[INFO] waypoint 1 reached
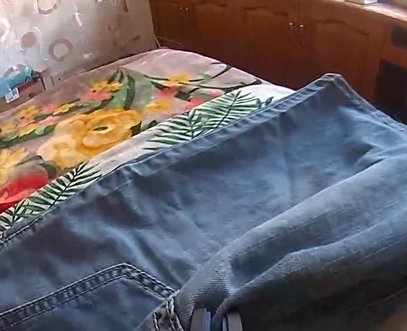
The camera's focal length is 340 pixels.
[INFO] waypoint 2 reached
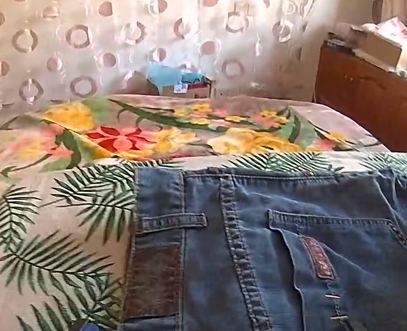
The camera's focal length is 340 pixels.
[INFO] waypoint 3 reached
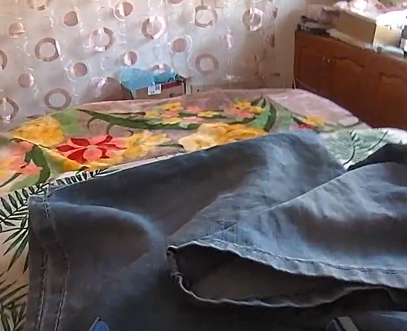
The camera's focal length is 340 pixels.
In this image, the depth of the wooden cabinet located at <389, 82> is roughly 1426 mm.
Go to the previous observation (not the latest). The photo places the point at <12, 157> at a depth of 821 mm.
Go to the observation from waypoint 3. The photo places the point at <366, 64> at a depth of 1552 mm.
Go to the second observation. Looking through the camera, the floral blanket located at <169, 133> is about 1117 mm away.
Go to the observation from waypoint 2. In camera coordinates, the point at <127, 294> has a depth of 214 mm.
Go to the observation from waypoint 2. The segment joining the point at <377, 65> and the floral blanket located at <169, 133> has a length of 1246 mm.
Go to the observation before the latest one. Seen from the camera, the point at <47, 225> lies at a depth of 286 mm.
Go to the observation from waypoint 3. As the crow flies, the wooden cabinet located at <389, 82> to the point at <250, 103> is 717 mm.
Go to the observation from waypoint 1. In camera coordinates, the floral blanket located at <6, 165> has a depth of 829 mm.
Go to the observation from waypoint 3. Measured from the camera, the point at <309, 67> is 1978 mm away.
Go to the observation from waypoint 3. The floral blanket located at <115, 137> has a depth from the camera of 1083 mm.
